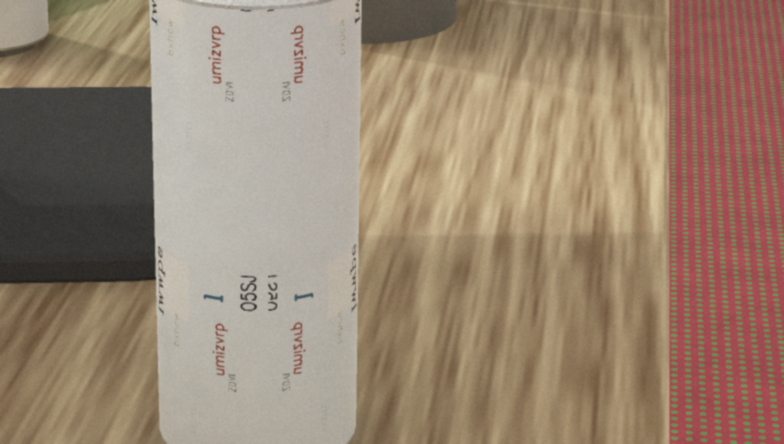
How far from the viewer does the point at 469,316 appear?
0.68 metres

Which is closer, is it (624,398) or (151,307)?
(624,398)

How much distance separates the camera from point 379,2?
932 mm

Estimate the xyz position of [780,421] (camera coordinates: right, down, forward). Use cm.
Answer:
(43.1, 22.1, 244.4)

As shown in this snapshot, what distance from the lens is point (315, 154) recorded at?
54.6 cm

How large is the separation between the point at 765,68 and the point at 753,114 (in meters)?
0.24

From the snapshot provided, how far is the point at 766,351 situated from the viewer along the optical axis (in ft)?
8.58

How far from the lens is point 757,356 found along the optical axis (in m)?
2.60

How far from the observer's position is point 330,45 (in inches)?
21.22

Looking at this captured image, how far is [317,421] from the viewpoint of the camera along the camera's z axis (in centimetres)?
57.5

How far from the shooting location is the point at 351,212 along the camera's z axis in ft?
1.85

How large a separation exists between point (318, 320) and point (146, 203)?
0.602 ft

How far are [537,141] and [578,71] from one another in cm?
8.9

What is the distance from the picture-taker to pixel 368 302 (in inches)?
27.01

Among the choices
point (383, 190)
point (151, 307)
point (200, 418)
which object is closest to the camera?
point (200, 418)

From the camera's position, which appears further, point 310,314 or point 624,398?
point 624,398

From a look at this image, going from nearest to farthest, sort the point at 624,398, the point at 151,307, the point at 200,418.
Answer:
the point at 200,418 → the point at 624,398 → the point at 151,307

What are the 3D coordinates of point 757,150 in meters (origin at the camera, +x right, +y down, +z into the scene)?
(0.542, -0.106, 3.267)

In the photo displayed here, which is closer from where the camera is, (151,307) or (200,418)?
(200,418)

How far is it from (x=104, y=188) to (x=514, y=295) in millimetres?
150

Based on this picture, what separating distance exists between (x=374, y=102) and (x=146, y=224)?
17.4 cm

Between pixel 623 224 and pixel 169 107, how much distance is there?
0.809 ft

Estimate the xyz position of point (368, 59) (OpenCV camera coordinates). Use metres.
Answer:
(-0.010, -0.068, 0.918)
